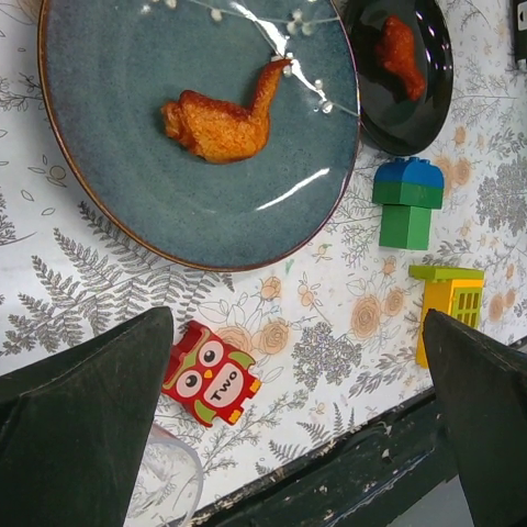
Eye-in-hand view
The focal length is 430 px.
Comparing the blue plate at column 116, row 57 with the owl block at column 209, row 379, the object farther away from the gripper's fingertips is the blue plate.
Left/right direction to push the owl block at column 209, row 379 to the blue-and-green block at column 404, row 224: right.
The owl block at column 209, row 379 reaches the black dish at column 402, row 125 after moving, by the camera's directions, 151 mm right, 201 mm up and 104 mm forward.
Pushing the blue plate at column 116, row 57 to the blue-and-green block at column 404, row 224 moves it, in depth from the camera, farther
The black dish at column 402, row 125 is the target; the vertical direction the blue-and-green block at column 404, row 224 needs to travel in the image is up.
